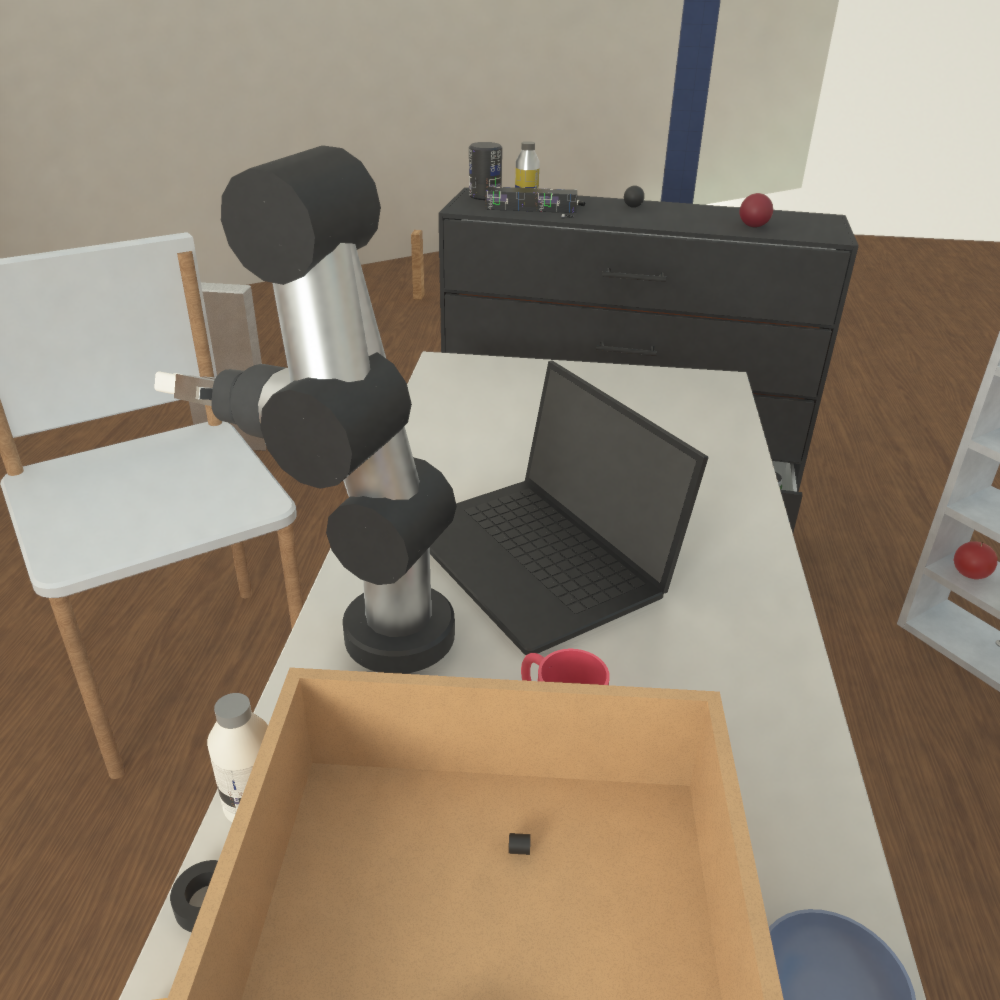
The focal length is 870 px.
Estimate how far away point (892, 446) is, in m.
2.734
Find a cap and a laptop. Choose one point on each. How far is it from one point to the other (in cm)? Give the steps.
Cap: pixel (519, 843), depth ~ 78.1 cm
Laptop: pixel (576, 520), depth ~ 121.9 cm
Gap across the image ~ 29.2 cm
Depth gap = 121.9 - 78.1 = 43.8 cm
Total distance = sqrt(gap across the image**2 + depth gap**2) = sqrt(29.2**2 + 43.8**2) = 52.6 cm
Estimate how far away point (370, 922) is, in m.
0.734
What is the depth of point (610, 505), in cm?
115.4
